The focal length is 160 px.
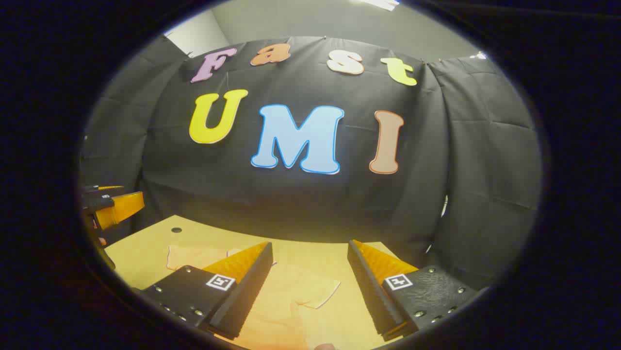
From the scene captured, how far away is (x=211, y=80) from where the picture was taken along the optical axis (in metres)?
0.512

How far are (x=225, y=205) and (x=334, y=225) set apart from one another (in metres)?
0.497

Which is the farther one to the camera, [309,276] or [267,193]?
[267,193]

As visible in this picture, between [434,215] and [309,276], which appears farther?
[434,215]

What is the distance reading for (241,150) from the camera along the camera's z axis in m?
0.572

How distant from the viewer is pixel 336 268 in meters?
0.479

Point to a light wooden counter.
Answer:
(145, 255)

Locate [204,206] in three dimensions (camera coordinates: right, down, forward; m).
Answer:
(-0.499, 0.147, 0.594)

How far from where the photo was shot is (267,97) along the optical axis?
560mm

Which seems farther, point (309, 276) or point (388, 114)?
point (388, 114)

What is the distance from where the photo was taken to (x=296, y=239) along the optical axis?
0.659m

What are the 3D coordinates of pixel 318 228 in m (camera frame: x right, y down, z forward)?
(0.033, 0.246, 0.656)

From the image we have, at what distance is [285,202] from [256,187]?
0.440ft

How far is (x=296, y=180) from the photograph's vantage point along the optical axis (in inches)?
23.83

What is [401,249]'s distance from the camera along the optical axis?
24.61 inches

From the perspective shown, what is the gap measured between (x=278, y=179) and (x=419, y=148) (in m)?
0.674

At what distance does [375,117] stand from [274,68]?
21.62 inches

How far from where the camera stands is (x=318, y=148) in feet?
1.928
